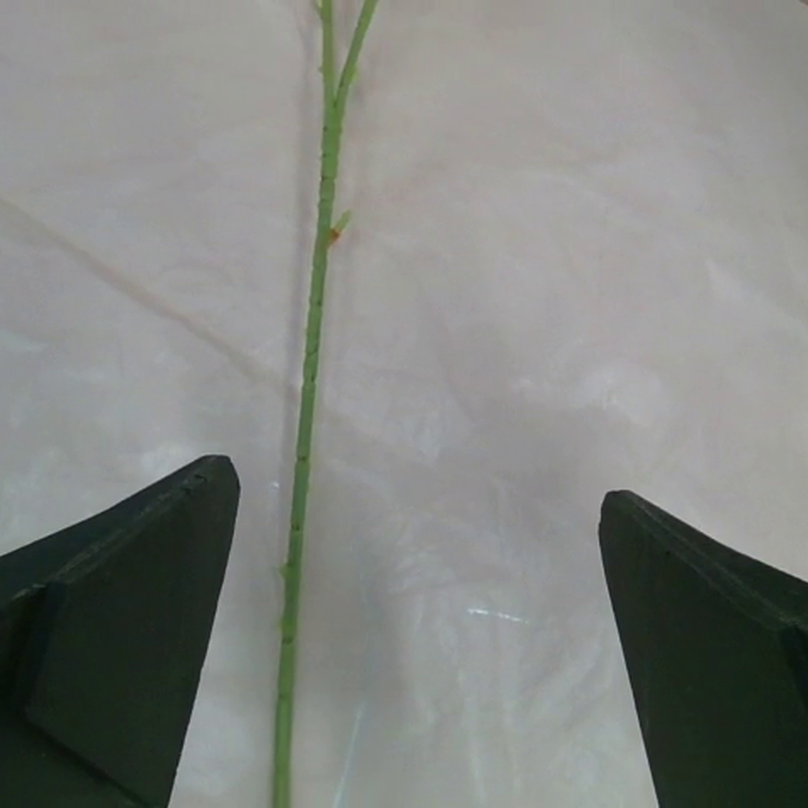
Suppose the image is cut in two down the middle and only the left piece is saved. Is the part of the paper at (682,251) in the saved piece?
Options: yes | no

no

Pushing it away from the image centre, which direction does the paper at (682,251) go: left or right?
Options: left | right

right

